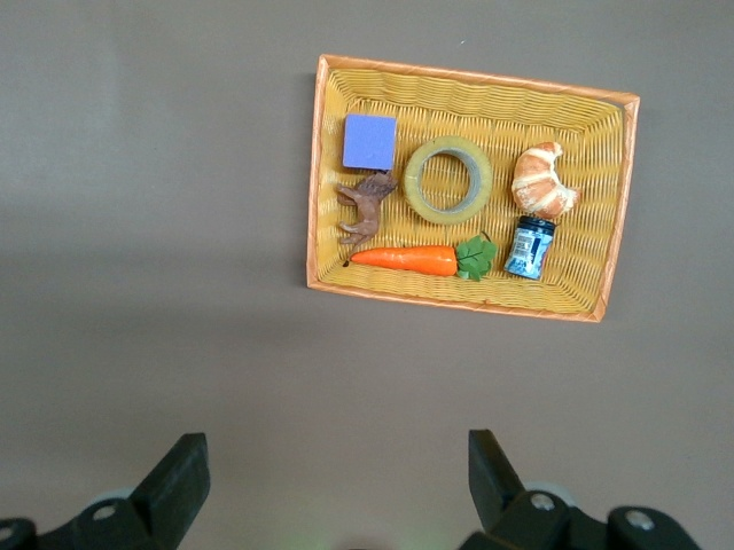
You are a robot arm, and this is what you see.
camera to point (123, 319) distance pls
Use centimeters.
63.6 centimeters
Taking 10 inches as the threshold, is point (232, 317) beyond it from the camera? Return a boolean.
true
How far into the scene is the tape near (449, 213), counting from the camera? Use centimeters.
58.3 centimeters
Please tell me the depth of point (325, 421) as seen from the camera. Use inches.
26.2 inches
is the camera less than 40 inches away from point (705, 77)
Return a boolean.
true
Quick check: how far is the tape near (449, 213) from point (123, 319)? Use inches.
19.1 inches
